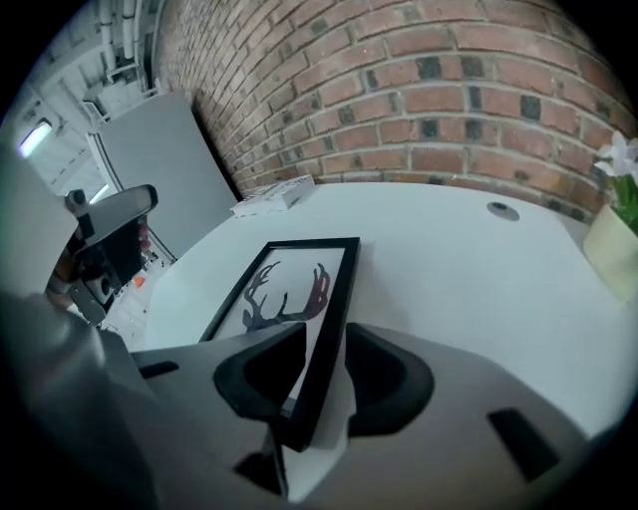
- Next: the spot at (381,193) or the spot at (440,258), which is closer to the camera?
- The spot at (440,258)
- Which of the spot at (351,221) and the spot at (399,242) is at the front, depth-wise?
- The spot at (399,242)
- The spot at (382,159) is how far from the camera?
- 12.0 in
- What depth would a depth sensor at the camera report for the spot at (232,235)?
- 14.6 in
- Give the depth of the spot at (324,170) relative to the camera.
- 16.7 in
